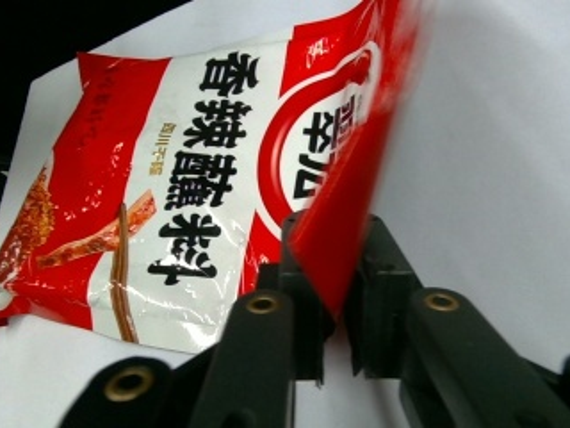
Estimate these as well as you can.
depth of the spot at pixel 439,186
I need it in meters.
0.126 m

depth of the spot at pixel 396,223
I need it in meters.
0.124 m

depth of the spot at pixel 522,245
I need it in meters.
0.107 m

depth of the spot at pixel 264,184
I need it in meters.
0.147 m

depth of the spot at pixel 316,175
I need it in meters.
0.141 m

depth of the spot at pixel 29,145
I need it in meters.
0.231 m

